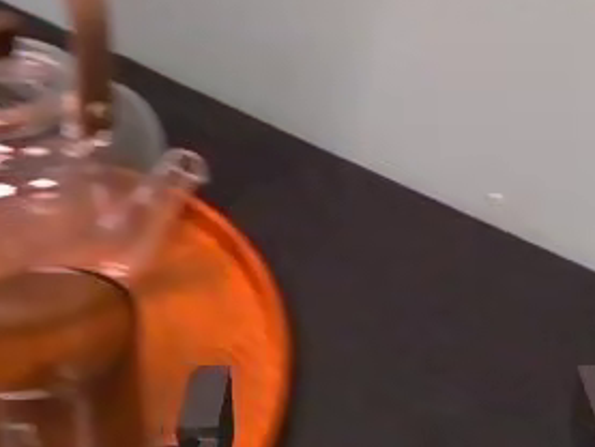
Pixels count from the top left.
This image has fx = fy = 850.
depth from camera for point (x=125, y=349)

28.6cm

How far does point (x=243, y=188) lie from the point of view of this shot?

49.8cm

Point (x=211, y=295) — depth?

40.2cm

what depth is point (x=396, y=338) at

38.6cm

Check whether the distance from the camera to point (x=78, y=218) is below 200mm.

No

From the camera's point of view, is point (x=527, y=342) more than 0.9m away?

No

